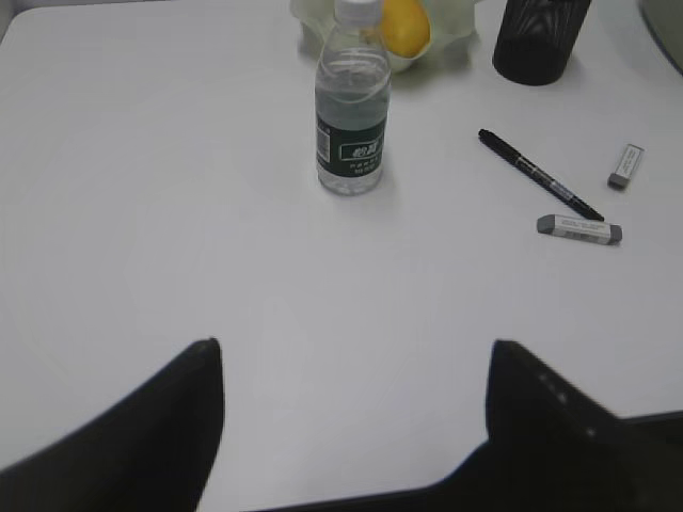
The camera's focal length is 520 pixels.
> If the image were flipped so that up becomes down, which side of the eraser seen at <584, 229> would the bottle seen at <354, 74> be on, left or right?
left
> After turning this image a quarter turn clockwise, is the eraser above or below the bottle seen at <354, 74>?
below
